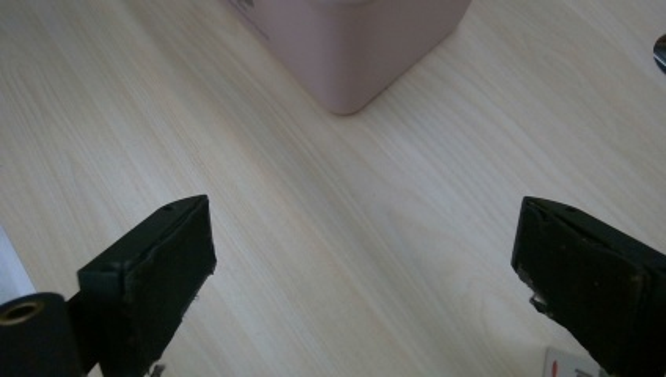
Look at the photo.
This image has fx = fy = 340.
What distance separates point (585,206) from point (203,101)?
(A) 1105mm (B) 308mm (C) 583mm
(B) 308mm
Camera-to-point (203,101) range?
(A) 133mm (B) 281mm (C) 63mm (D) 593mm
(B) 281mm
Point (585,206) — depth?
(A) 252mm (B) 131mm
(A) 252mm
